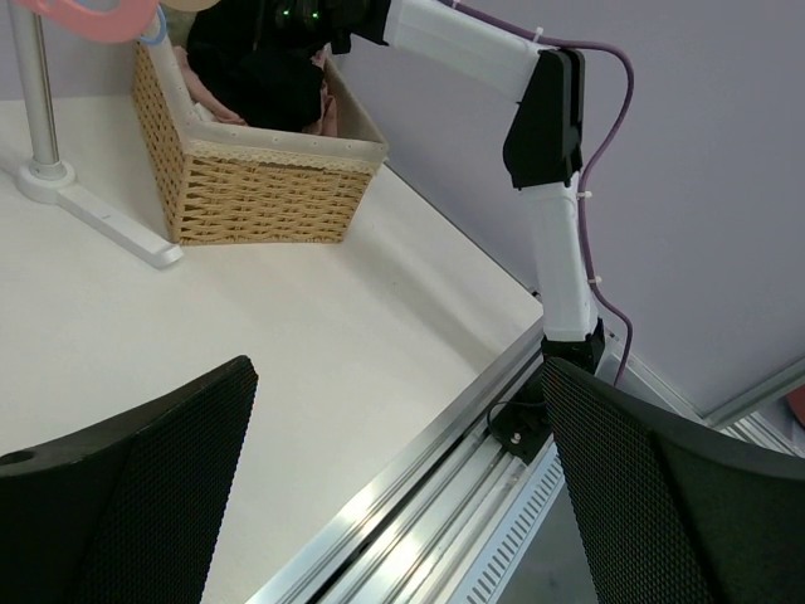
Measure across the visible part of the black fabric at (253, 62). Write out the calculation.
Physical span ≈ 16.6 cm
Opposite edges: (189, 57), (321, 69)
Span in the image = √((321 - 189)² + (69 - 57)²) = 133 px
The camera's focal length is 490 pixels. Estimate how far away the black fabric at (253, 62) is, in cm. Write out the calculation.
Depth = focal length × physical span / span in the image = 490 × 16.6 / 133 = 61.2 cm
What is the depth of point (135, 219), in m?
0.615
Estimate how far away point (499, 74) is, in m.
0.506
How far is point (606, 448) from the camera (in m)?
0.103
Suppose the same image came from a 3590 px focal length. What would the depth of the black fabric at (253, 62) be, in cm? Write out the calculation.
Depth = focal length × physical span / span in the image = 3590 × 16.6 / 133 = 448.1 cm
